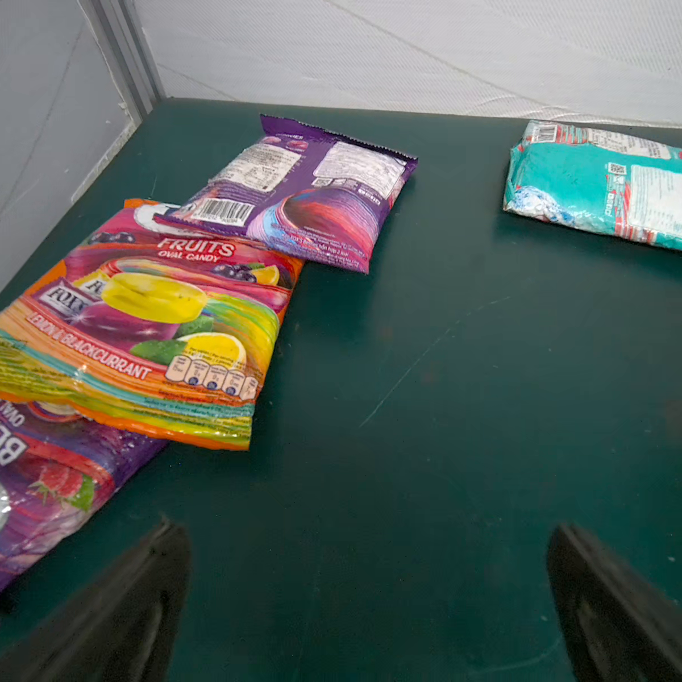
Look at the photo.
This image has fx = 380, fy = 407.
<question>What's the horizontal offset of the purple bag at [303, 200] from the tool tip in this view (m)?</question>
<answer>From here, 0.043 m to the left.</answer>
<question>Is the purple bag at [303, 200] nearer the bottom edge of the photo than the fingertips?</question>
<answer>No.</answer>
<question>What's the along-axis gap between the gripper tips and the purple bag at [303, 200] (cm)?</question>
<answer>19.8 cm forward.</answer>
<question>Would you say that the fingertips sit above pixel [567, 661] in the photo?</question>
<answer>Yes.</answer>
